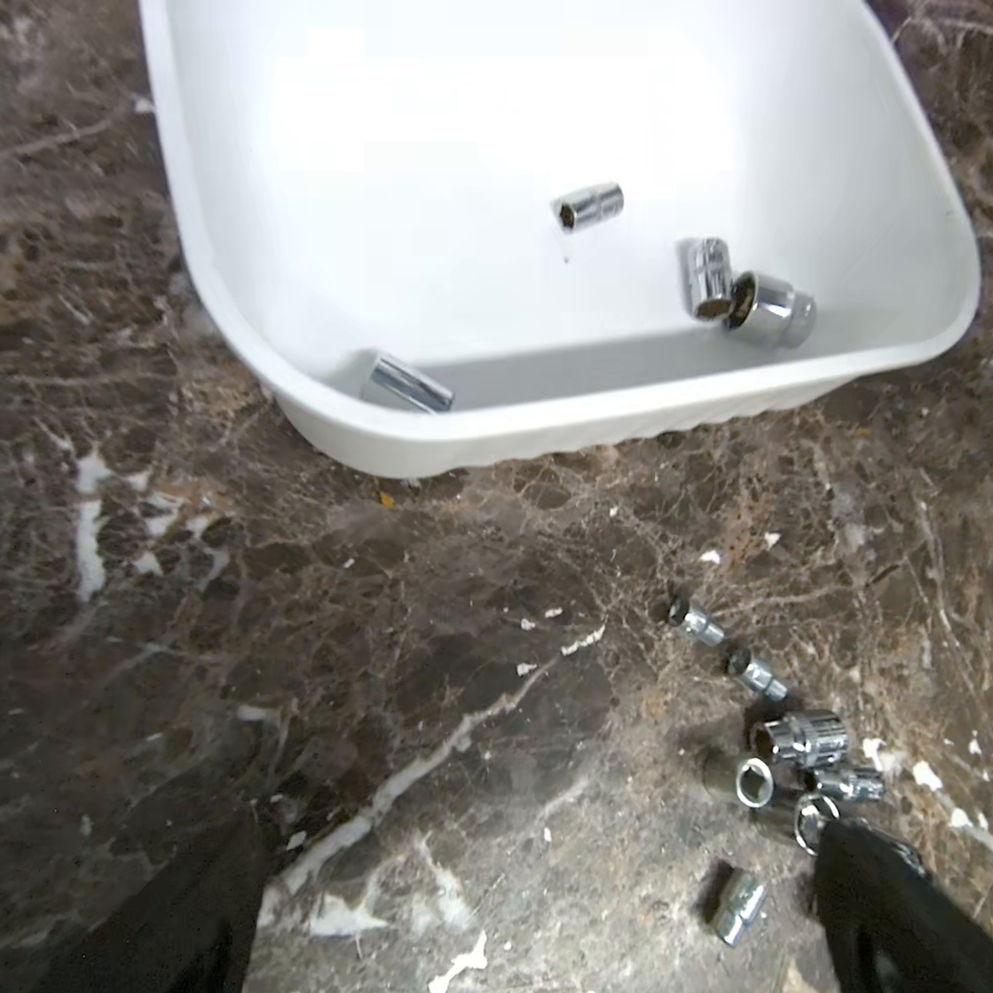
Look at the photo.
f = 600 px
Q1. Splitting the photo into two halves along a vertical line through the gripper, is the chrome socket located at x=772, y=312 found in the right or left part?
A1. right

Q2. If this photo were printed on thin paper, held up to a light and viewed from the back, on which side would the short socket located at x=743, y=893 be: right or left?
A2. left

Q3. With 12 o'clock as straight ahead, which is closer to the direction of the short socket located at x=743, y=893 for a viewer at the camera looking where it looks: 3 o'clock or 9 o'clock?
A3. 3 o'clock

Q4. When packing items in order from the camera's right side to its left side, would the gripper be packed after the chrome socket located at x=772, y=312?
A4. yes

